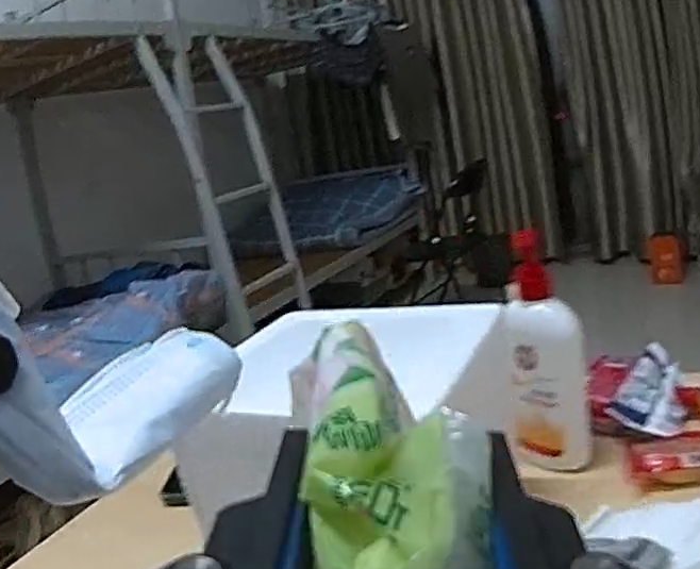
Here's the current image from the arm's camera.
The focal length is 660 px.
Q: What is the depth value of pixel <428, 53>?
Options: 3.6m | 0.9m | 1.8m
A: 3.6m
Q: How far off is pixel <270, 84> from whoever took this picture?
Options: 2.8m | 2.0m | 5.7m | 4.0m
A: 4.0m
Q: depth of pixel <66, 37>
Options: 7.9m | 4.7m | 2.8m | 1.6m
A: 1.6m
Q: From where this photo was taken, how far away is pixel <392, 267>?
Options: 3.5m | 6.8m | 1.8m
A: 3.5m
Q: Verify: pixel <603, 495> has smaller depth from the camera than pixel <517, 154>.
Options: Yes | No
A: Yes
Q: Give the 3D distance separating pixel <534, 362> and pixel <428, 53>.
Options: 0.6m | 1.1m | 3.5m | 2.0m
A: 3.5m
